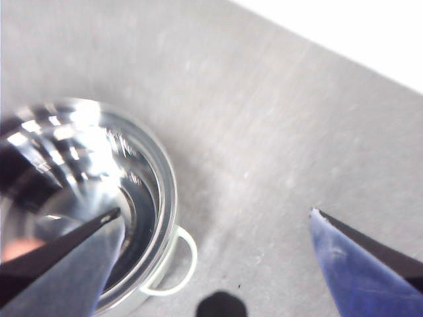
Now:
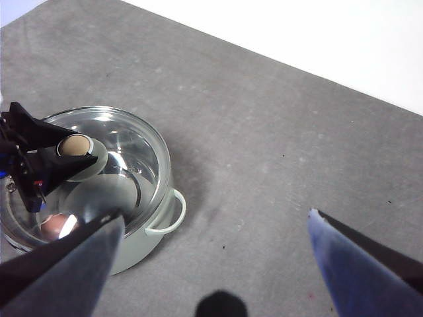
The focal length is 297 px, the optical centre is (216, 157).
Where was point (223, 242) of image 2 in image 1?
[239, 279]
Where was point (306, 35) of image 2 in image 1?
[351, 7]
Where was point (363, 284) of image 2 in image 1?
on the gripper
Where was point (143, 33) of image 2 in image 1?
out of view
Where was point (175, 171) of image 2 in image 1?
[179, 180]
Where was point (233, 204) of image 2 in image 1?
[251, 227]
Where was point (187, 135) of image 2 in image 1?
[195, 131]
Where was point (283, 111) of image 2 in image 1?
[314, 105]
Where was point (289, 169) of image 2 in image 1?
[319, 182]
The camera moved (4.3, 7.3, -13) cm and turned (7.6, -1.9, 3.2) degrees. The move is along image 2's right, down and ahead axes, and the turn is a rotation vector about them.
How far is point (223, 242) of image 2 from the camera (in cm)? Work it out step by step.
Match in image 1: (239, 279)
Lens distortion: small
Without the rotation = (239, 279) rotated by (-7.6, 1.9, -3.2) degrees = (259, 327)
Parallax in y = 327 - 242 = 85 px
Pixels from centre = 327 - 157 = 170 px
Depth = (focal length * move down - pixels from centre * move ahead) / parallax = (297 * 7.3 - 170 * (-13)) / 85 = (2168.1 - (-2210)) / 85 = 4378.1 / 85 = 51.5 cm
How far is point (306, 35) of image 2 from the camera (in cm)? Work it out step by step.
Match in image 1: (351, 7)
Lens distortion: small
Without the rotation = (351, 7) rotated by (-7.6, 1.9, -3.2) degrees = (348, 45)
Parallax in x = 348 - 306 = 42 px
Pixels from centre = 348 - 216 = 132 px
Depth = (focal length * move right - pixels from centre * move ahead) / parallax = (297 * 4.3 - 132 * (-13)) / 42 = (1277.1 - (-1716)) / 42 = 2993.1 / 42 = 71.3 cm
